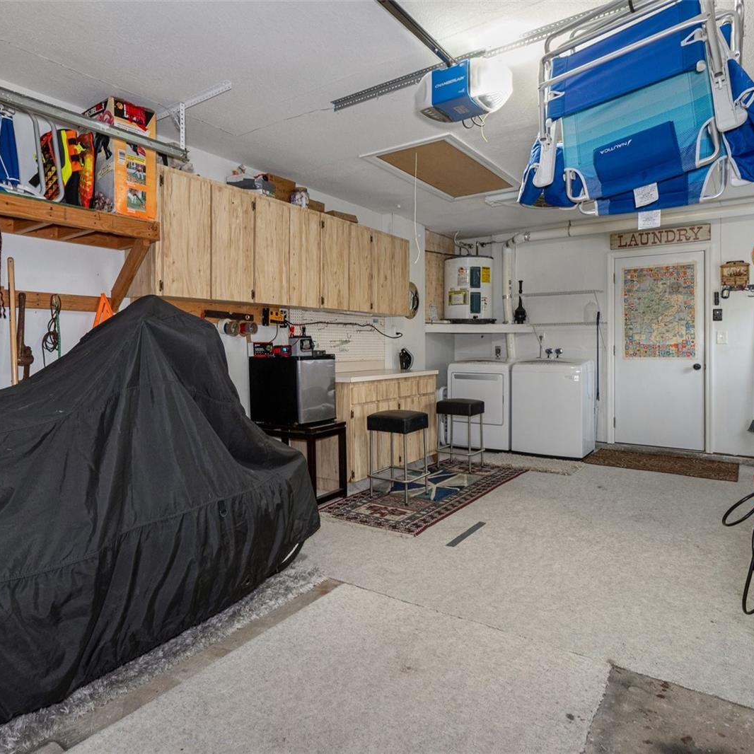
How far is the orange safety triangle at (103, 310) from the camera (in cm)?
321.7
